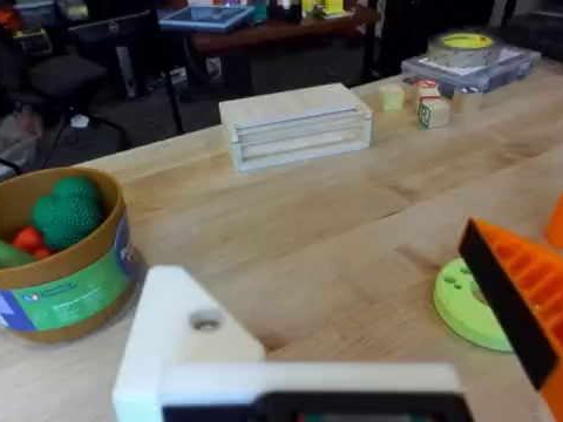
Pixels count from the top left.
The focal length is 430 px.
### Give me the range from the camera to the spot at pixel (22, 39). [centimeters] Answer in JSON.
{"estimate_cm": 247.4}

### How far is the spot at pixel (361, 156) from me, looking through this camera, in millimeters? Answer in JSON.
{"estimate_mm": 566}

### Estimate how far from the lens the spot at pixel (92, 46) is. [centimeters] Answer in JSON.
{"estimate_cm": 284.1}

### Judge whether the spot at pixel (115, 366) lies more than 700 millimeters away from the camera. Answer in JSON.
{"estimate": false}

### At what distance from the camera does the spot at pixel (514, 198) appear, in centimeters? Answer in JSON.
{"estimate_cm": 47.9}

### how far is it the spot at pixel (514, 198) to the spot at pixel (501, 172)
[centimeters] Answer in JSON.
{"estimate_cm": 5.2}

